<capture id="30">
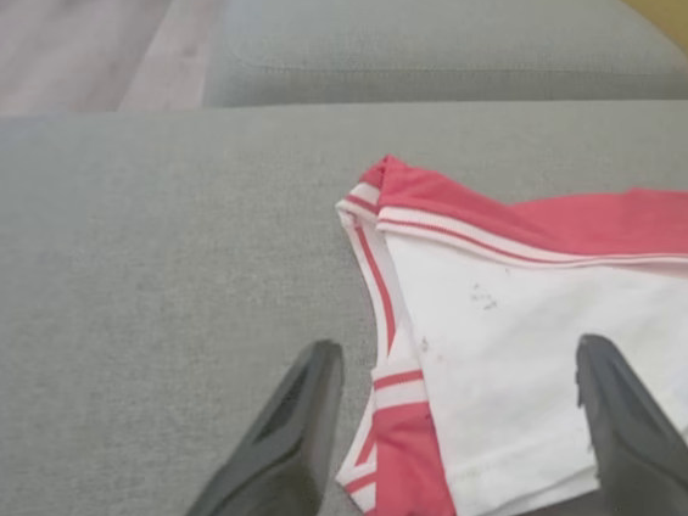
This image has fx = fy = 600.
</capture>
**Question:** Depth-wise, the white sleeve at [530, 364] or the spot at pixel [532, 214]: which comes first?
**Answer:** white sleeve at [530, 364]

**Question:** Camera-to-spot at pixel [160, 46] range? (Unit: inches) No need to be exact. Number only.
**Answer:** 62

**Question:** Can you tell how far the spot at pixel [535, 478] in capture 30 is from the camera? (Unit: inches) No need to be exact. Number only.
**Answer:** 7

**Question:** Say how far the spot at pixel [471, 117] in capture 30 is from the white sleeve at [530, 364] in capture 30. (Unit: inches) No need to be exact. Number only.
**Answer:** 10

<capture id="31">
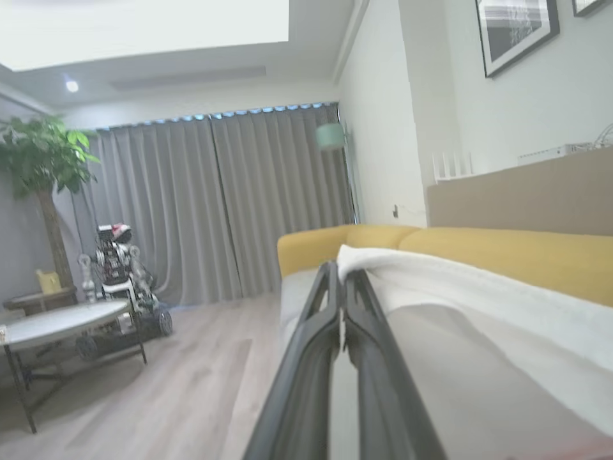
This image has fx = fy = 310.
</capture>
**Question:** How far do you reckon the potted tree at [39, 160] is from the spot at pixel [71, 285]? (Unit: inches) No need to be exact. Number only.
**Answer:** 41

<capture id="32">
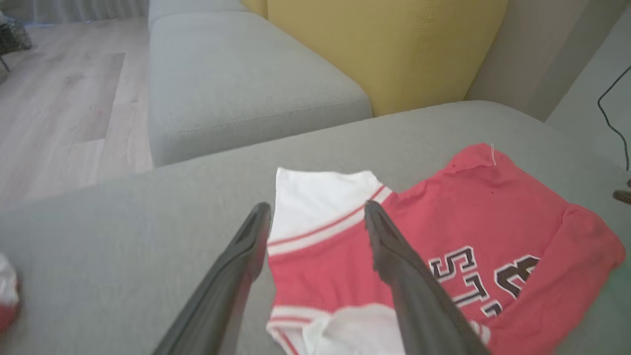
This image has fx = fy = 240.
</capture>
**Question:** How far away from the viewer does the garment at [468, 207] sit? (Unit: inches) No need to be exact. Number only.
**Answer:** 12

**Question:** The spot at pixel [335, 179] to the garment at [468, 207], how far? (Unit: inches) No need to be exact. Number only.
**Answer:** 7

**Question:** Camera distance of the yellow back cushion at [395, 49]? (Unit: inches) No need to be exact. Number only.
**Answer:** 24

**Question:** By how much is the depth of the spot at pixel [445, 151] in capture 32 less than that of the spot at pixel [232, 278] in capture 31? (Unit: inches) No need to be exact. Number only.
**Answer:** 123

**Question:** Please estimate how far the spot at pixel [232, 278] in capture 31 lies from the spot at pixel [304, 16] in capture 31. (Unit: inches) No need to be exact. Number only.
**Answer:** 102

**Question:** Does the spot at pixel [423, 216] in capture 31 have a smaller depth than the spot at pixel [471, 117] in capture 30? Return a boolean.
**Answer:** False

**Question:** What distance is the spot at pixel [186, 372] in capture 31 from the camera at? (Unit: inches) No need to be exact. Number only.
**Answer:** 76

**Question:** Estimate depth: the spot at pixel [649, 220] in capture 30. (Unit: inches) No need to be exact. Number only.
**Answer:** 10

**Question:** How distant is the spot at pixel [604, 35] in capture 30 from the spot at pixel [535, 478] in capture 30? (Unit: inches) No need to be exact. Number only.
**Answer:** 25

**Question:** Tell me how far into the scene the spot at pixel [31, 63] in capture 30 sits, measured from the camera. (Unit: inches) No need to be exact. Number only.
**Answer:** 58

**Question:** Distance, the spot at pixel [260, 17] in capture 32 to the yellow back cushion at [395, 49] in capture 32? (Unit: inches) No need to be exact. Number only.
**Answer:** 38

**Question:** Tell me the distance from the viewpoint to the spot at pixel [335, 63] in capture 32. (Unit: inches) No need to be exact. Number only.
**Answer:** 33

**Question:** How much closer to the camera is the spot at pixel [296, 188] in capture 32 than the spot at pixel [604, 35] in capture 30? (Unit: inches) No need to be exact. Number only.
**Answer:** 14

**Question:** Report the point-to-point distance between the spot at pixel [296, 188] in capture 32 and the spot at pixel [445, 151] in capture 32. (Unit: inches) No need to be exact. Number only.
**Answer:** 11

